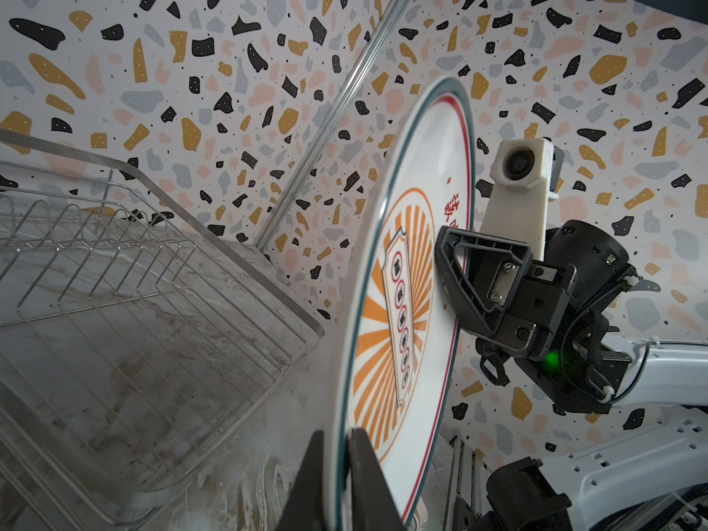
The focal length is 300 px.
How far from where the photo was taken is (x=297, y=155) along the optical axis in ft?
2.83

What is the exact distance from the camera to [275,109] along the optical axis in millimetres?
720

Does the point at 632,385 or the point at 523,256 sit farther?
the point at 632,385

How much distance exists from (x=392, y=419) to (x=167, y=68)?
2.056 ft

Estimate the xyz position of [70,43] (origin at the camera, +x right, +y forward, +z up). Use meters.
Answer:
(-0.391, 0.403, 0.286)

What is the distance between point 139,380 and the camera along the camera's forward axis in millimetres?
302

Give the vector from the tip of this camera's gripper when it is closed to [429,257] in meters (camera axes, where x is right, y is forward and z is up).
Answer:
(0.049, 0.082, 0.059)

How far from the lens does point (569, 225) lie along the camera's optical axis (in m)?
0.28

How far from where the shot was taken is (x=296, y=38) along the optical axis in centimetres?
66.3

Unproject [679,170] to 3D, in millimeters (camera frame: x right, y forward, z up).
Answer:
(652, 649, 179)

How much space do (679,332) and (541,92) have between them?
21.82 inches

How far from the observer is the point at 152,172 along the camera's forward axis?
57.7cm

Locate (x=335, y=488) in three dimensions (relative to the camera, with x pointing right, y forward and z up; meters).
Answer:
(-0.005, 0.067, -0.049)

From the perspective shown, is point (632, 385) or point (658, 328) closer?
point (632, 385)

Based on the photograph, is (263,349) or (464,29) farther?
(464,29)

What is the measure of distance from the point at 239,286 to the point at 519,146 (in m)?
0.54

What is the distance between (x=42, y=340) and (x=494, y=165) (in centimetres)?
43.9

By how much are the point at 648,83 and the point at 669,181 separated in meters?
0.20

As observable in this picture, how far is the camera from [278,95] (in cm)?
70.6

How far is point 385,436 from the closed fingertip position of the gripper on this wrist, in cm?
5.7

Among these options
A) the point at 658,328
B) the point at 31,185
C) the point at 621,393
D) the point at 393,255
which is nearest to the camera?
the point at 393,255

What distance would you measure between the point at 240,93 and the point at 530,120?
665 millimetres

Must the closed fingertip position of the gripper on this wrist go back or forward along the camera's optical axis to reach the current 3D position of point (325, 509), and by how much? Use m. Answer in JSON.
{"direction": "back", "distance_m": 0.026}

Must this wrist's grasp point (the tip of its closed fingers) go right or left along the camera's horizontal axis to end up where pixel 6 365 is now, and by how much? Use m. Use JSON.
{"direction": "left", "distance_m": 0.295}

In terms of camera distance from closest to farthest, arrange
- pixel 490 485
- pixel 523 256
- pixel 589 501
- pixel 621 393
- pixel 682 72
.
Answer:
pixel 523 256 → pixel 621 393 → pixel 589 501 → pixel 490 485 → pixel 682 72

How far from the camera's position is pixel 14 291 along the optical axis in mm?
294

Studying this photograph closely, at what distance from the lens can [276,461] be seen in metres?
0.33
